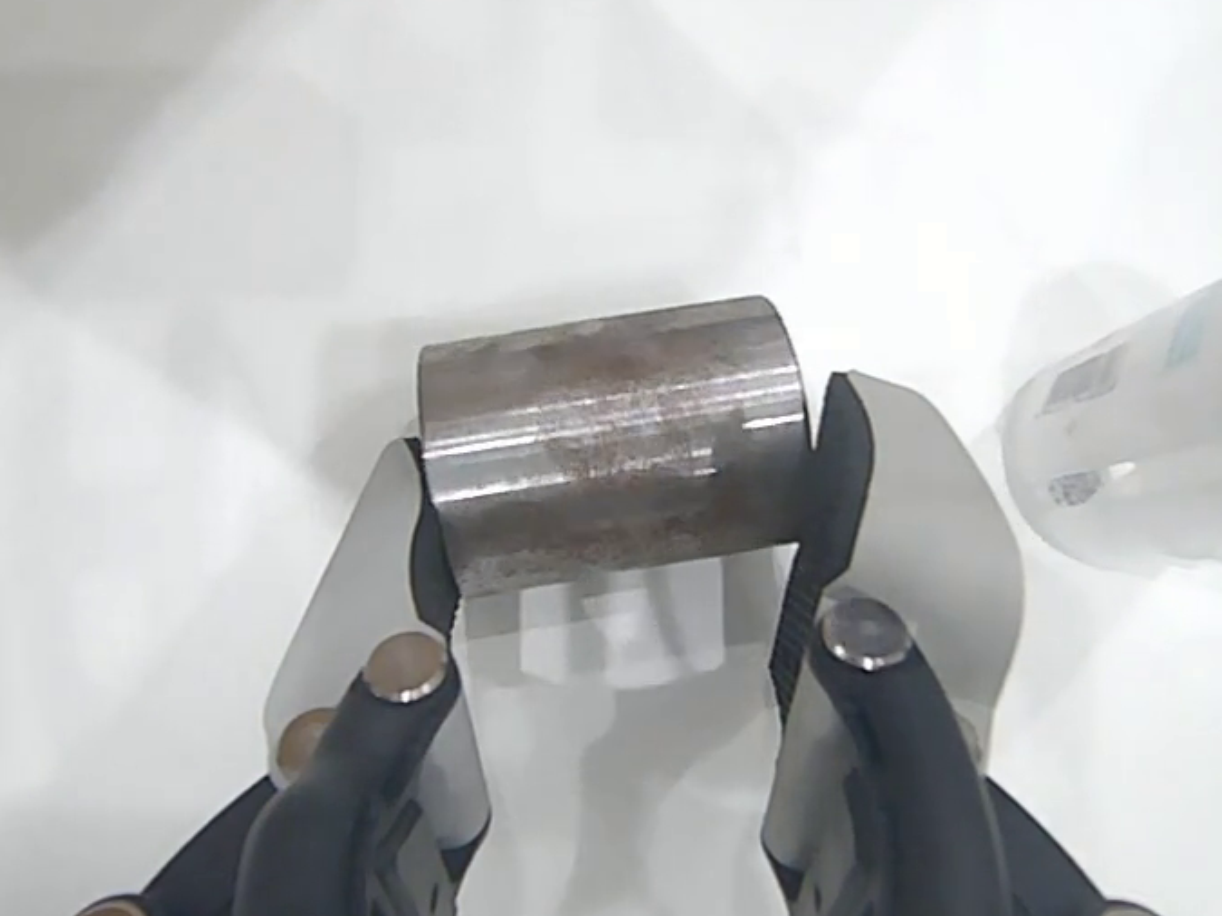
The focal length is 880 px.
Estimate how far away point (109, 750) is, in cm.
13.7
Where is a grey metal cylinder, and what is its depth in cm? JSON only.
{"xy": [609, 444], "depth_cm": 10.9}
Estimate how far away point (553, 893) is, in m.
0.136
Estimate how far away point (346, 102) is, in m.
0.153
